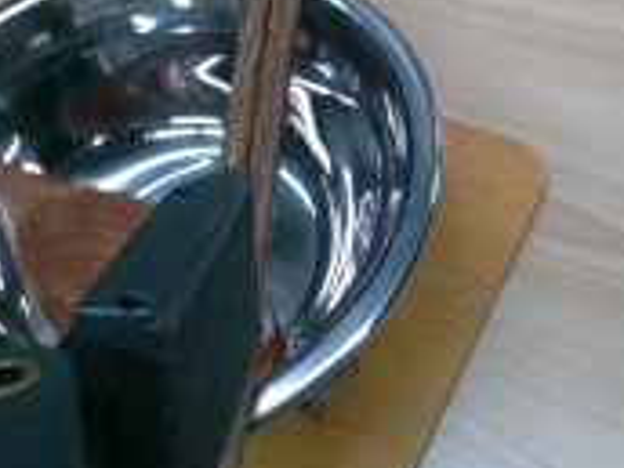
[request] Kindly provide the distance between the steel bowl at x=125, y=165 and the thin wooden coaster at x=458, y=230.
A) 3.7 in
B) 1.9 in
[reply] A
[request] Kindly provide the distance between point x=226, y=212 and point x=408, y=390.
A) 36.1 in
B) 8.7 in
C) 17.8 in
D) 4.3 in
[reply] D
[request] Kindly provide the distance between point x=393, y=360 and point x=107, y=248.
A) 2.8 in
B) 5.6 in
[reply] A
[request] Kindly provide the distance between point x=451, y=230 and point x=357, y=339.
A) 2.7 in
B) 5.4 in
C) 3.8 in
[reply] A
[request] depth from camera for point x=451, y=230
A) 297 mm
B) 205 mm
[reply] B
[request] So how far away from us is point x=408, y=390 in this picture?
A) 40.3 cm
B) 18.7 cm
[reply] B
